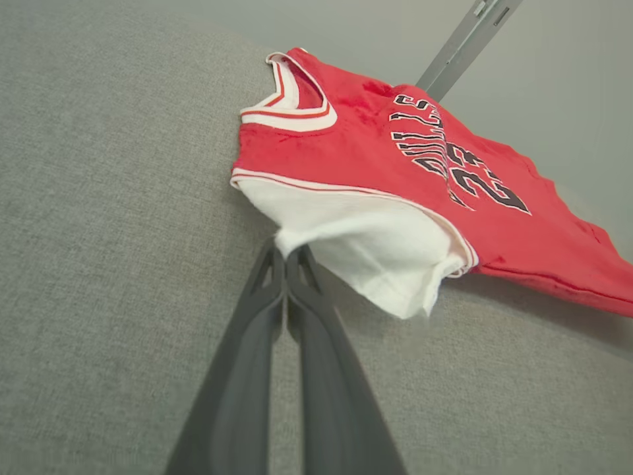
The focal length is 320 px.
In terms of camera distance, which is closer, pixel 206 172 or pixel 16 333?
pixel 16 333

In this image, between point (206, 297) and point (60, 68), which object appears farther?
point (60, 68)

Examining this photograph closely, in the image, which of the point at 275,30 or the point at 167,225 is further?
the point at 275,30

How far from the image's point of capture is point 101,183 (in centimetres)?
16.5

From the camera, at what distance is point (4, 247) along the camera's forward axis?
0.128 m

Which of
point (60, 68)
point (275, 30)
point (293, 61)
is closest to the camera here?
point (60, 68)

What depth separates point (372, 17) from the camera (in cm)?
62.6

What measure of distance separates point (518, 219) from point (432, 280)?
18.5 cm

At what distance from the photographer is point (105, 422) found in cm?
12.0

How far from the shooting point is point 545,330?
0.267m

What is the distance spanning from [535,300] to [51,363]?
326 millimetres

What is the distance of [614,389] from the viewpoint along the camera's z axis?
26.9cm

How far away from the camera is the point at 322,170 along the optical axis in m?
0.237

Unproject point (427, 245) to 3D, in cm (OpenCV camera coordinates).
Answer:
(5.7, 0.4, 17.5)

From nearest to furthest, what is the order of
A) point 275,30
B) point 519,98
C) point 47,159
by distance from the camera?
1. point 47,159
2. point 275,30
3. point 519,98

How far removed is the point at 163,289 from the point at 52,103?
0.147m

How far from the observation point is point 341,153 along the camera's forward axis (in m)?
0.261

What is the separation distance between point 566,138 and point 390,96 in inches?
27.79

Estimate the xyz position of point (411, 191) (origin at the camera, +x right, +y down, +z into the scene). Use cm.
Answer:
(7.3, -3.6, 26.0)

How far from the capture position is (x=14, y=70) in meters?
0.182

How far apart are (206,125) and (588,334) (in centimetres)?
35.2

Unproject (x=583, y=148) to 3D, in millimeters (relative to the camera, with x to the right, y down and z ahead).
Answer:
(665, -222, 859)

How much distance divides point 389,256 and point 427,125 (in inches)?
9.00
